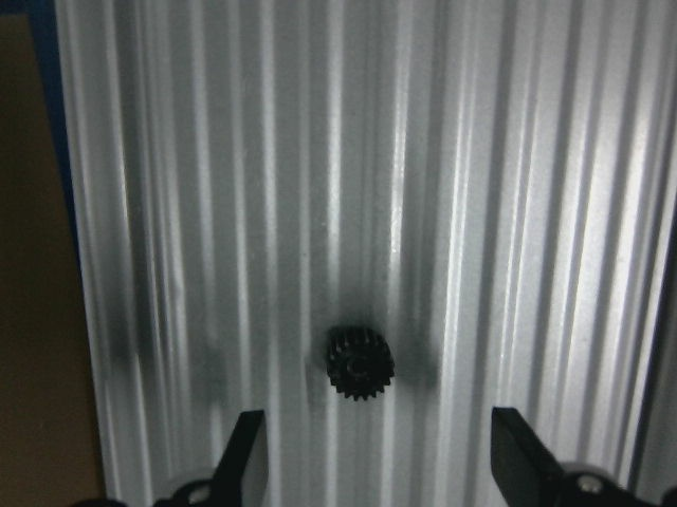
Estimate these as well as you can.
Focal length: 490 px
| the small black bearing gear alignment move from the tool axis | 1 cm to the left; 2 cm up |
